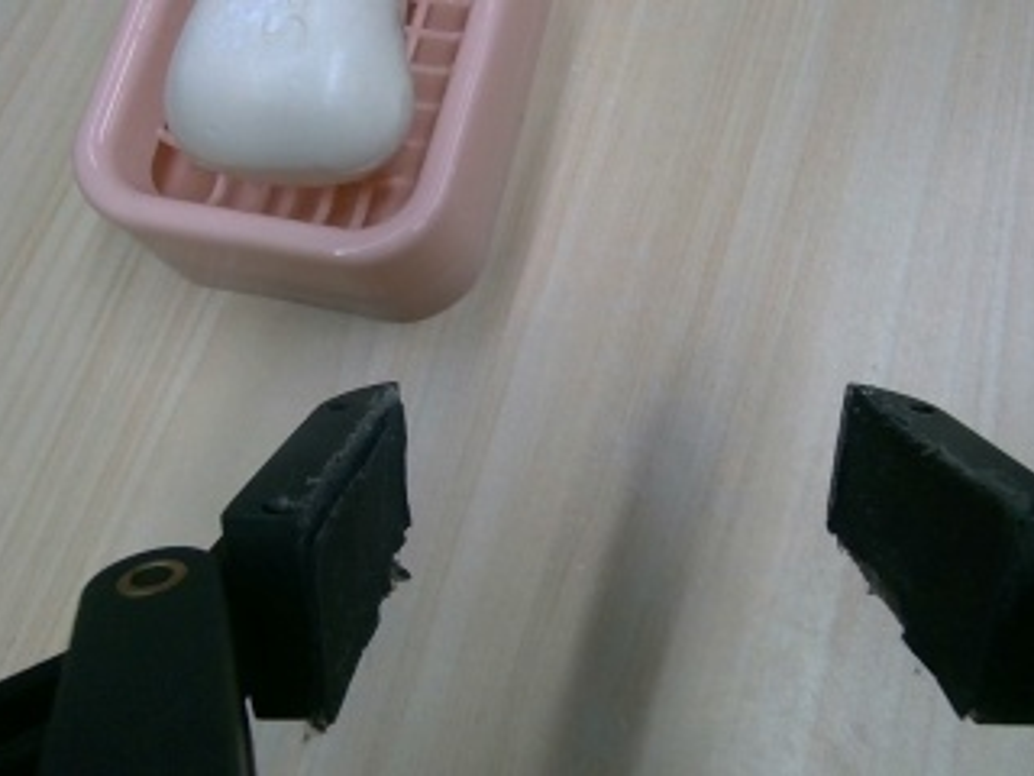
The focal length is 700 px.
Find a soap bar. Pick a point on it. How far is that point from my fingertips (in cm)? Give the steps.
Where the fingertips would meet: pixel (619, 435), depth: about 11.4 cm
Soap bar: pixel (289, 75), depth: about 13.2 cm
Forward = object depth - fingertip depth = 13.2 - 11.4 = 1.8 cm
Right of the fingertips: about -6.1 cm
Down from the fingertips: about -6.7 cm
Distance = sqrt(forward^2 + right^2 + down^2) = sqrt(1.8^2 + (-6.1)^2 + (-6.7)^2) = 9.2 cm
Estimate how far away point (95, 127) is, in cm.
15.0
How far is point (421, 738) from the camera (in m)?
0.15
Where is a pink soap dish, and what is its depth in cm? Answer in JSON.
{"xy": [366, 247], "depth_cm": 13.9}
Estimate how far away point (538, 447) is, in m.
0.16
